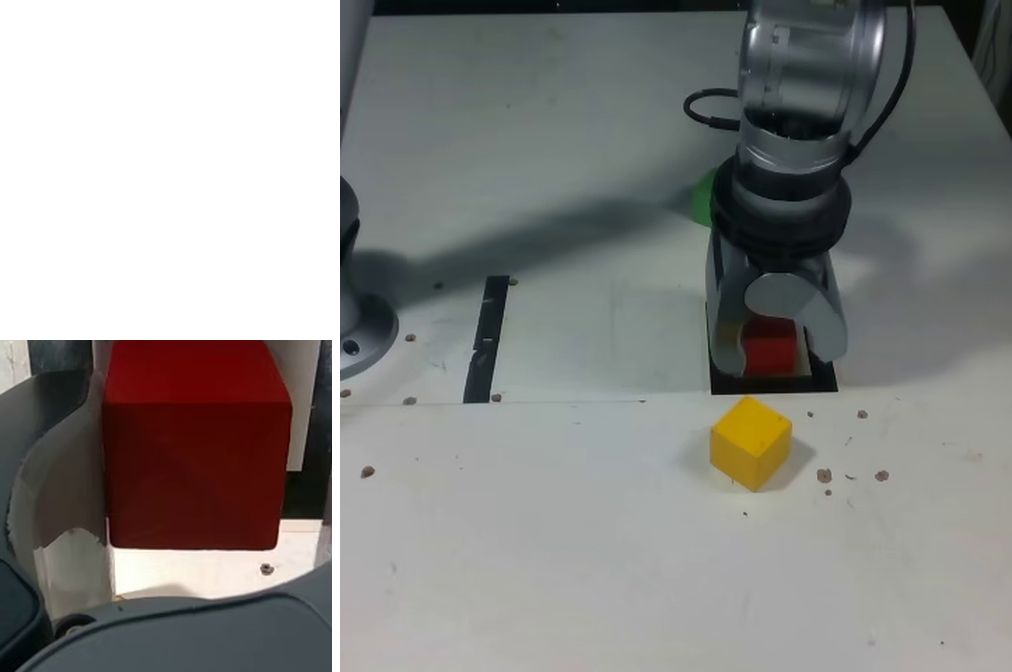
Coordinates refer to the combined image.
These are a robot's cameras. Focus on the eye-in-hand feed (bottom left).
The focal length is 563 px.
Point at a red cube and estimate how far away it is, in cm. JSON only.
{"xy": [194, 444], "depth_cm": 11.5}
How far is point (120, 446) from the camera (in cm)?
11.6
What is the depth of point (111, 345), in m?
0.155
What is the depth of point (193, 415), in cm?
11.3
